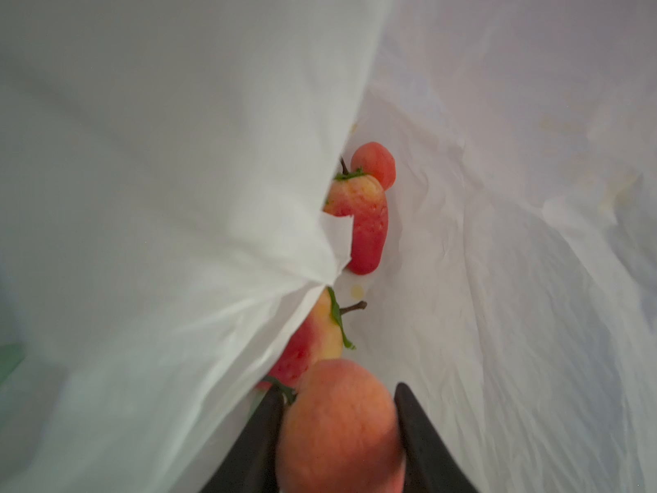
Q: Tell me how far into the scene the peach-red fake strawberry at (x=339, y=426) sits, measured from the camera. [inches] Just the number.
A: 2.8
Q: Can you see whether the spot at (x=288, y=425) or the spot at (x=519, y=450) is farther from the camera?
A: spot at (x=519, y=450)
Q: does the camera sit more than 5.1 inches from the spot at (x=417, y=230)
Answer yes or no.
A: Yes.
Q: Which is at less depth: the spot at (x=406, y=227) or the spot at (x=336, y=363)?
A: spot at (x=336, y=363)
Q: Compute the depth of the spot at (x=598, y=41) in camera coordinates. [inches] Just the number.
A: 13.6
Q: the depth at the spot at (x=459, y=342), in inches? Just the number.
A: 9.7
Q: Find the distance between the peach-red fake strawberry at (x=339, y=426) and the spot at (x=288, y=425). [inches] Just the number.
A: 0.6
